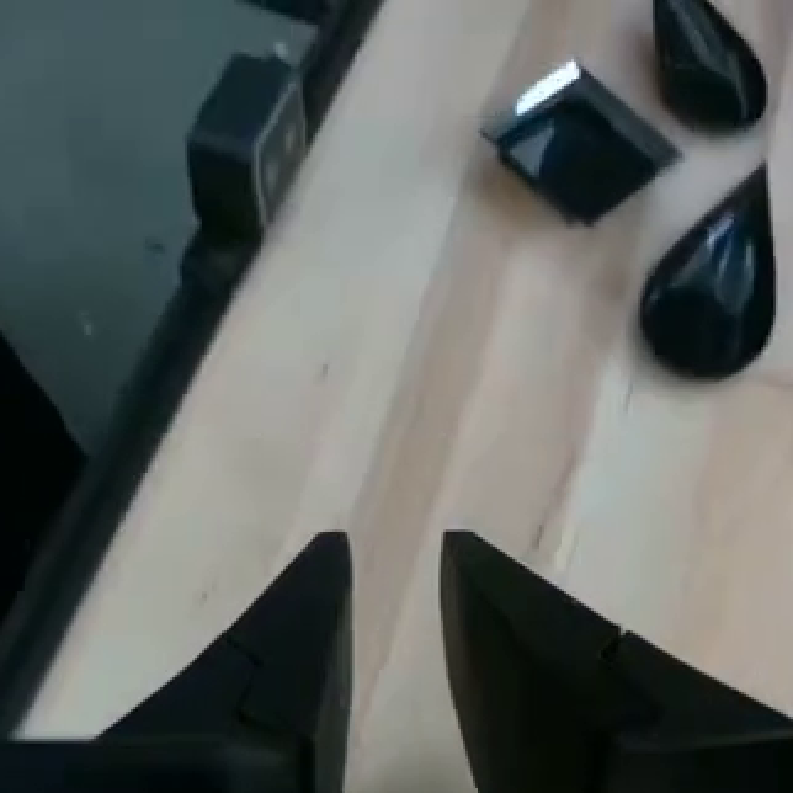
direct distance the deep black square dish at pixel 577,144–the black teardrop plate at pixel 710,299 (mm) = 86
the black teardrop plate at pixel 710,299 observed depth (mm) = 301
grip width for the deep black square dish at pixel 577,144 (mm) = 62
